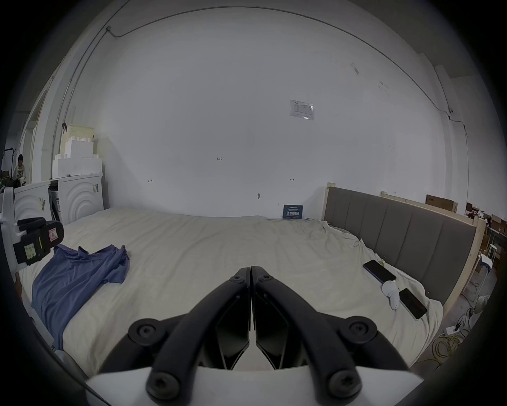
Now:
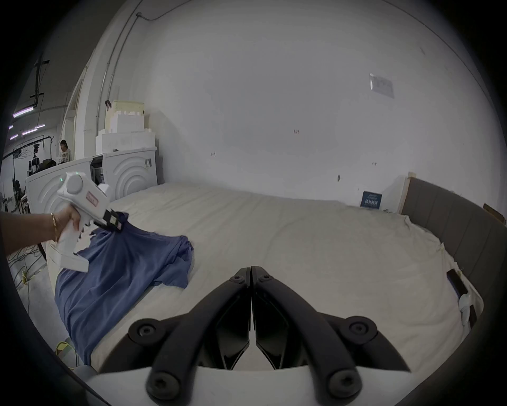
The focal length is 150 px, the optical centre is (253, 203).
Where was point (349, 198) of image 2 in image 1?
[270, 212]
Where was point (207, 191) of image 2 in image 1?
[145, 215]
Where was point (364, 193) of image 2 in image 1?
[285, 206]
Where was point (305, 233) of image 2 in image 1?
[216, 244]
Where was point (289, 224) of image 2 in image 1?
[205, 238]
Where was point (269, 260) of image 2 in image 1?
[182, 263]
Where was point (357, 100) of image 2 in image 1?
[275, 125]
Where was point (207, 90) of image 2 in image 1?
[148, 120]
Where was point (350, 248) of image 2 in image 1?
[253, 253]
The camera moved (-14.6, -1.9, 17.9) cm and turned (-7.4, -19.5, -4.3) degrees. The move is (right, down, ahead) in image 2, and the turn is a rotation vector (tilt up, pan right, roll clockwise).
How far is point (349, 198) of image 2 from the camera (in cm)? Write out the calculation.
In image 1: (270, 212)
Lens distortion: too large to triangulate
Estimated depth ~ 96.0 cm
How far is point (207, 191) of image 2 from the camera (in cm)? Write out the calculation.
In image 1: (145, 215)
Lens distortion: too large to triangulate
Estimated depth ~ 102.3 cm
